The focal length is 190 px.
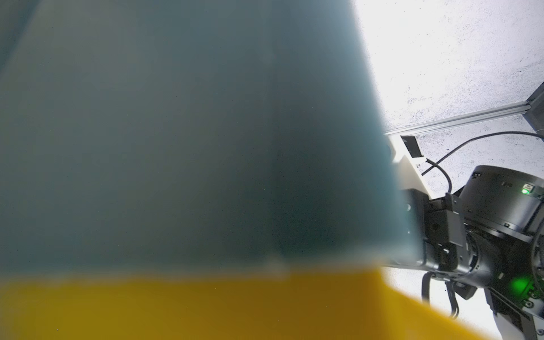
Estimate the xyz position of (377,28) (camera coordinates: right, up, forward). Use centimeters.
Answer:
(25.7, 34.9, 48.1)

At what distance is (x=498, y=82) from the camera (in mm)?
596

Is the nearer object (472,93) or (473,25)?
(473,25)

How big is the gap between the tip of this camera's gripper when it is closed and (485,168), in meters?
0.264

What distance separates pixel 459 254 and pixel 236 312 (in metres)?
0.187

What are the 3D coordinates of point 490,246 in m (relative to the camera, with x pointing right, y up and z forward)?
(0.233, -0.071, 0.205)

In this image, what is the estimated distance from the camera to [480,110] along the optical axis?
68.1 centimetres

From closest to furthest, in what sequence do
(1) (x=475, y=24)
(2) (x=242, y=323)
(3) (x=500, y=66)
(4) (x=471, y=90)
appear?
(2) (x=242, y=323), (1) (x=475, y=24), (3) (x=500, y=66), (4) (x=471, y=90)

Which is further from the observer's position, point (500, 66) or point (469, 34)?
point (500, 66)

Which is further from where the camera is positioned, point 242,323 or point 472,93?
point 472,93

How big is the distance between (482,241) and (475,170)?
0.074 m

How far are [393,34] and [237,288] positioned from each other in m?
0.638

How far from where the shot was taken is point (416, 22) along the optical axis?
0.468 meters

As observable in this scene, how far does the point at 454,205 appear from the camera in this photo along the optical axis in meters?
0.171

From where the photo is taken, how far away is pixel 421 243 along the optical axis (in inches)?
6.66

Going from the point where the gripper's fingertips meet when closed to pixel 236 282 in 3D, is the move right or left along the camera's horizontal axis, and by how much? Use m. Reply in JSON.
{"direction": "left", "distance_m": 0.032}

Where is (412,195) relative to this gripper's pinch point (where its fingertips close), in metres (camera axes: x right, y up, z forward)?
(0.132, 0.032, 0.088)

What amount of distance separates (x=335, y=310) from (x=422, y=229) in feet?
0.502

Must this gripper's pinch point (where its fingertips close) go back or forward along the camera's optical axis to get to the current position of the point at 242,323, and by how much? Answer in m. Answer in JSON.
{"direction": "back", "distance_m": 0.021}

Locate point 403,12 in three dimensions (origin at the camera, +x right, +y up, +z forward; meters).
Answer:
(0.303, 0.364, 0.452)

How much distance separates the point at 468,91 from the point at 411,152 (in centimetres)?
65.6

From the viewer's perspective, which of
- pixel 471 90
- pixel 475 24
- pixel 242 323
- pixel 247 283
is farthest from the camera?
pixel 471 90

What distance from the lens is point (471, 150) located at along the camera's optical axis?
0.693 metres

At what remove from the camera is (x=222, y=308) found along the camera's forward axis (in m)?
0.142

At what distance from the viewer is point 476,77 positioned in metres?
0.581

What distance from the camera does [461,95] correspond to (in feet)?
2.076

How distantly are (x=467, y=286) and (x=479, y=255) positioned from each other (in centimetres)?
4.5
